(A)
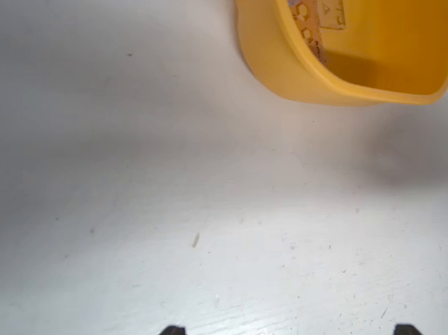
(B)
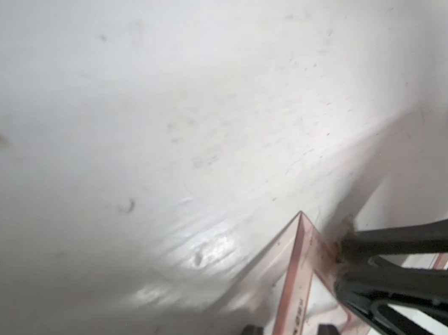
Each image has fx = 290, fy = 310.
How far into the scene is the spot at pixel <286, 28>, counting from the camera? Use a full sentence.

Looking through the camera, the spot at pixel <286, 28> is about 9.2 centimeters away.

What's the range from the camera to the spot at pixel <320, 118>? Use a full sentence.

The image puts the spot at pixel <320, 118> at a depth of 10.4 centimeters.

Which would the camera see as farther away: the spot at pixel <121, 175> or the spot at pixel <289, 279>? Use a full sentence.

As for the spot at pixel <121, 175> and the spot at pixel <289, 279>, the farther away is the spot at pixel <289, 279>.

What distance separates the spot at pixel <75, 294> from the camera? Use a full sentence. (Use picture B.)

The distance between the lens and the spot at pixel <75, 294> is 7.1 centimeters.

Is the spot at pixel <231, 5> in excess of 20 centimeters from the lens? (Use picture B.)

no

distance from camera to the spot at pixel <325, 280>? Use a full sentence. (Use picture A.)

From the lens, the spot at pixel <325, 280> is about 20.9 centimeters away.

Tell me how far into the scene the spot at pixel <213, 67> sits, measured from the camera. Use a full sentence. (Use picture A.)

The spot at pixel <213, 67> appears at a camera distance of 18.6 centimeters.

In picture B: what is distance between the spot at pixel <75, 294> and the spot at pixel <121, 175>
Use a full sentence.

The real-world distance between the spot at pixel <75, 294> and the spot at pixel <121, 175> is approximately 2.6 centimeters.

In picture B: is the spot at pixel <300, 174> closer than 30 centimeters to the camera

yes

